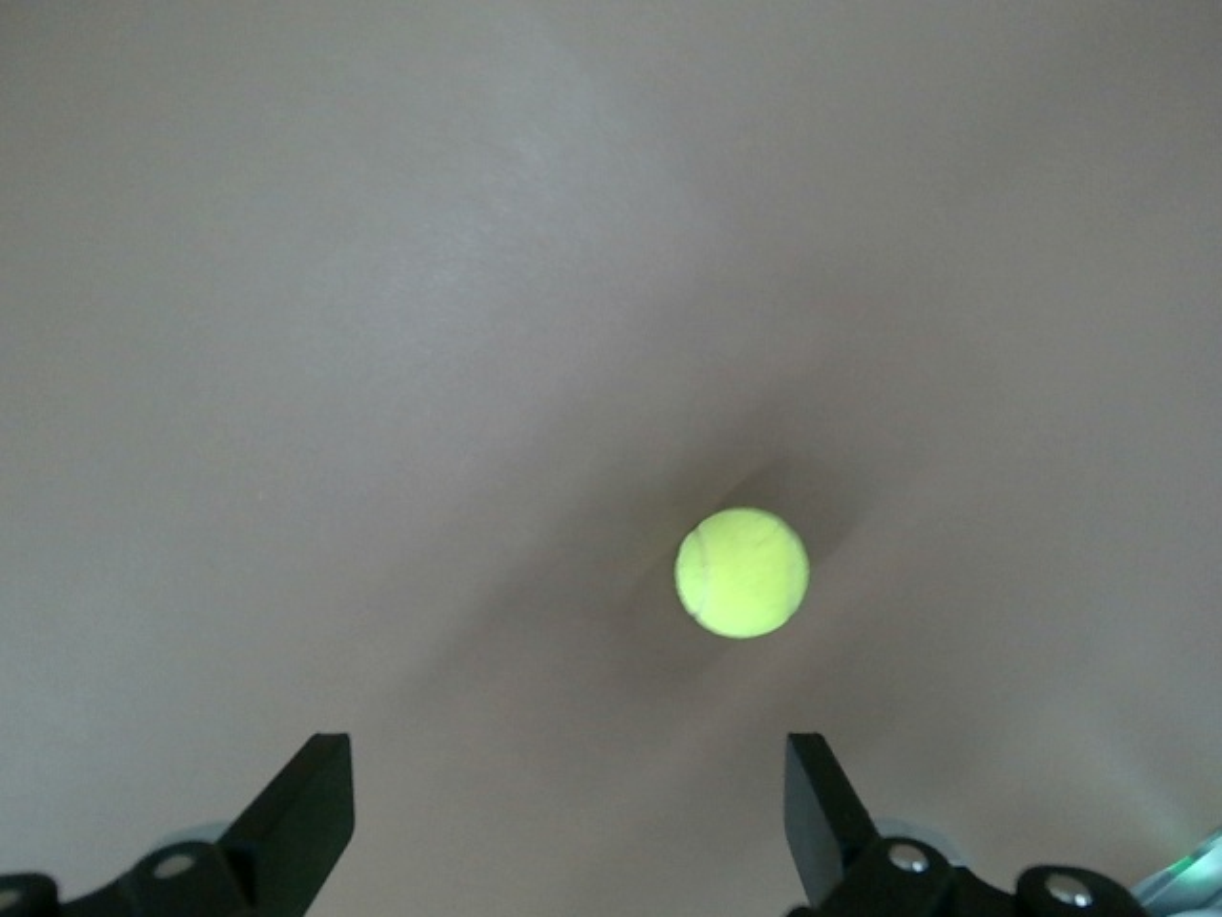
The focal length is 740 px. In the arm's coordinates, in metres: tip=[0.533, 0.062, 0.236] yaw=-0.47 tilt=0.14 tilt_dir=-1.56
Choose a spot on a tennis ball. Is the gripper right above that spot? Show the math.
Tennis ball: pixel (739, 568)
Where the gripper would land: (567, 489)
Gap right in the image ≈ 0.082 m
Gap up in the image ≈ -0.031 m
Image right, in the arm's axes = (cos(yaw), sin(yaw)) = (cos(-0.47), sin(-0.47)) = (0.892, -0.453)
Image up, in the arm's axes = (-sin(yaw), cos(yaw)) = (0.453, 0.892)
Move = gap right * image right + gap up * image up = 0.082 * (0.892, -0.453) + (-0.031) * (0.453, 0.892) = (0.059, -0.065) m
Target = tip + move = (0.533, 0.062) + (0.059, -0.065) = (0.592, -0.003) m
Length of the move = sqrt(0.059^2 + (-0.065)^2) = 0.088 m
Lined up (within 0.02 m)? 0.088 >= 0.02, so no
